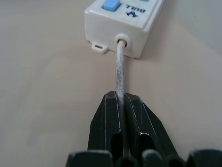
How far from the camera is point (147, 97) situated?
125mm

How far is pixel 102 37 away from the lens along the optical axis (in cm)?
13.6

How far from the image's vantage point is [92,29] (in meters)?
0.132

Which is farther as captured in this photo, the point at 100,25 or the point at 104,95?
the point at 100,25

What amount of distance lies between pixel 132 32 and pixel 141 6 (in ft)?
0.120

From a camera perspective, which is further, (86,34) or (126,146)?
(86,34)

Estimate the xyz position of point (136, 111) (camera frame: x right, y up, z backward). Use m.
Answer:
(0.014, -0.014, -0.069)

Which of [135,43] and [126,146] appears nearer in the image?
[126,146]

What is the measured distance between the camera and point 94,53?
0.492 ft

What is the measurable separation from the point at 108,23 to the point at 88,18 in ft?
0.059

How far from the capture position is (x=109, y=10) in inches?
4.82

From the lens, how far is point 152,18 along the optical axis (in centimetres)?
12.9

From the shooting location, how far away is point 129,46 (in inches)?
5.14

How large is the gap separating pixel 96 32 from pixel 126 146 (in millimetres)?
106

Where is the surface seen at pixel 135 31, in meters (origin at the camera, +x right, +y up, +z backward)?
(0.023, 0.046, -0.120)

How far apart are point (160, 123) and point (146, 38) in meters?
0.087

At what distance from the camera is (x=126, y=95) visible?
0.281 feet

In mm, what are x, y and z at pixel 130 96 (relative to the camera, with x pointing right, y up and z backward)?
(13, -8, -84)

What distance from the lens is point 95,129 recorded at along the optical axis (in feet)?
0.204

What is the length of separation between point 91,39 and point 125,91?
67 mm
